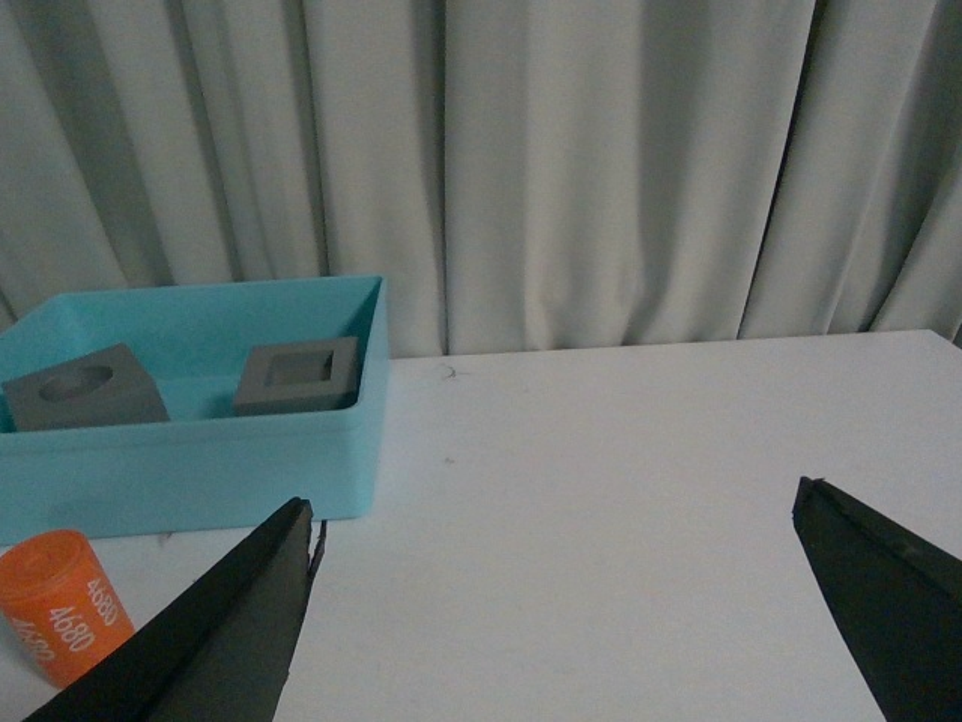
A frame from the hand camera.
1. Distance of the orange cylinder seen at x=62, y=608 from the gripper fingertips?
32.2 cm
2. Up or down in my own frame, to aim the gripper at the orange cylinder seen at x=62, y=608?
down
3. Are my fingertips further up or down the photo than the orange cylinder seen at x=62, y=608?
up
